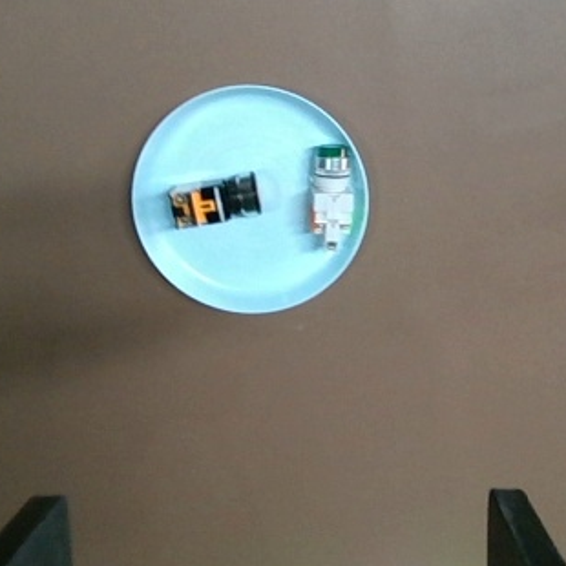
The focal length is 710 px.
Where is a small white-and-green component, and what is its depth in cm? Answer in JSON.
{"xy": [331, 190], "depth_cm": 54.6}
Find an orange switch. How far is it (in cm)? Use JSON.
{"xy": [214, 201], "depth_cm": 54.6}
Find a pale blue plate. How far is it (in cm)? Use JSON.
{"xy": [216, 271], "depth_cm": 58.6}
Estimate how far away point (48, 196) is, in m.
0.563
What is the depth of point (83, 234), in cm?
57.4
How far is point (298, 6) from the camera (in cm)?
53.5
